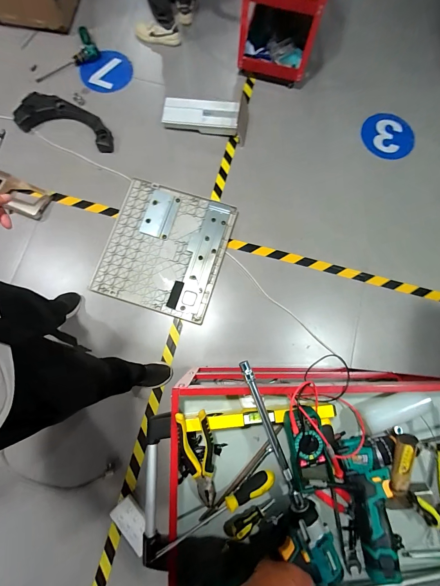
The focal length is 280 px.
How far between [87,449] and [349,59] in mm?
2459

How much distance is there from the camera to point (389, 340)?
1.189 meters

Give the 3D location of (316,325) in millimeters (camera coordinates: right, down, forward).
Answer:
(434, 145, 1252)

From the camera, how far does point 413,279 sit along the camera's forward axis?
4.283 ft

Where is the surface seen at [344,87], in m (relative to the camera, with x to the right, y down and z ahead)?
(0.717, -1.183, 1.602)

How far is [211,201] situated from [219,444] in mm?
1079

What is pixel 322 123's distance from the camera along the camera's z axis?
53.46 inches

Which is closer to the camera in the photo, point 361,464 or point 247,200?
point 361,464

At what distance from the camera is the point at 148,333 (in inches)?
48.74

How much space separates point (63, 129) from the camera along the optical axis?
1.396 meters

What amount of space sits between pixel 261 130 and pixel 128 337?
1235mm

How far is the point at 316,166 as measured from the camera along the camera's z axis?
136.3cm

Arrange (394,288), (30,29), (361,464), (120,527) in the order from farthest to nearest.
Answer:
(30,29) → (394,288) → (120,527) → (361,464)

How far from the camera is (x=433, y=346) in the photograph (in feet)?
3.864

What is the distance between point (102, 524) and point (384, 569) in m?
1.042

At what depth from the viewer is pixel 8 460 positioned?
1.076 meters

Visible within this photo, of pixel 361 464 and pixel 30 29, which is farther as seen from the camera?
pixel 30 29

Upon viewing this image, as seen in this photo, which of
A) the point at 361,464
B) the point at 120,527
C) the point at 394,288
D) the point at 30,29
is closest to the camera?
the point at 361,464

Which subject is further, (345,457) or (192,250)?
(192,250)

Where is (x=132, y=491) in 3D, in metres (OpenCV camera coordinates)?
(-0.341, 0.776, 1.086)

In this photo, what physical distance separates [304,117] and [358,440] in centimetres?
144.6

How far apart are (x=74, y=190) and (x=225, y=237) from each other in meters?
0.771

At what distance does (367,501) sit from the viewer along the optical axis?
19.12 inches
